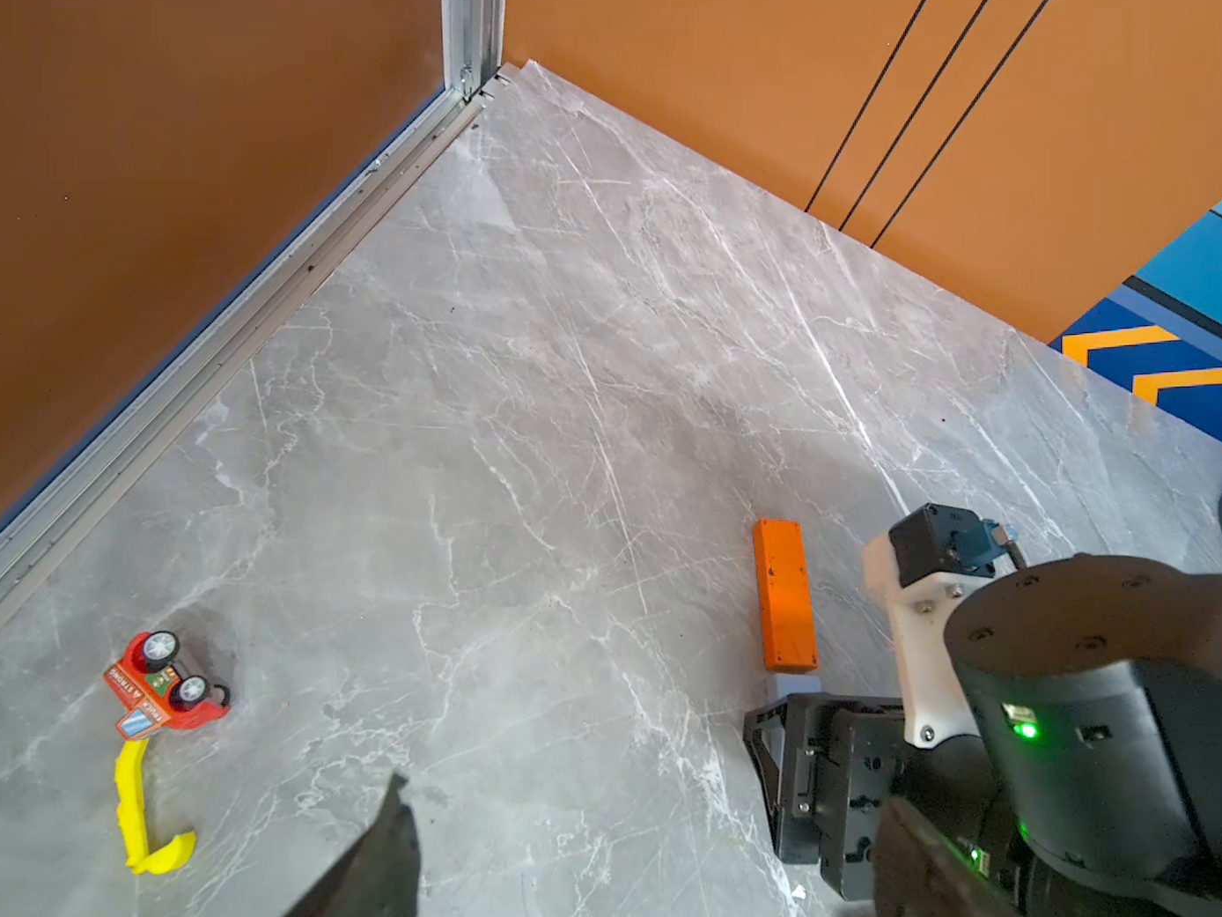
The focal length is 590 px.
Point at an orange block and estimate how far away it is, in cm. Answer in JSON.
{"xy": [779, 550], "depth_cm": 37.6}
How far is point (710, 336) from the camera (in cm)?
45.8
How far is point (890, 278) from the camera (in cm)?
55.3
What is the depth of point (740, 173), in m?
0.567
